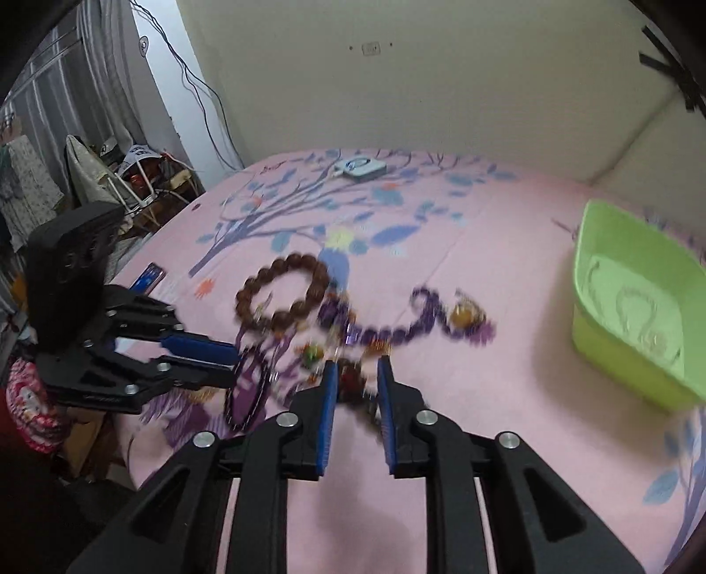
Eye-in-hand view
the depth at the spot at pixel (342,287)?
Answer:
Roughly 9.3 in from the viewpoint.
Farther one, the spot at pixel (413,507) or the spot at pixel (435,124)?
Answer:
the spot at pixel (435,124)
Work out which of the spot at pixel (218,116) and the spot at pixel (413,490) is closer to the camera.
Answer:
The spot at pixel (413,490) is in front.
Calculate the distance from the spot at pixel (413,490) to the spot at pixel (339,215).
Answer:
Looks like 11.7 in.
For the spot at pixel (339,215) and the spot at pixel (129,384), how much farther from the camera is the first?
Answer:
Approximately 8.4 in.
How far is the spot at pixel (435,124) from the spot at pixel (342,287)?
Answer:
I'd say 13.0 in.
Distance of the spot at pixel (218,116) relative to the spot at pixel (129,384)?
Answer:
Roughly 32.7 in.
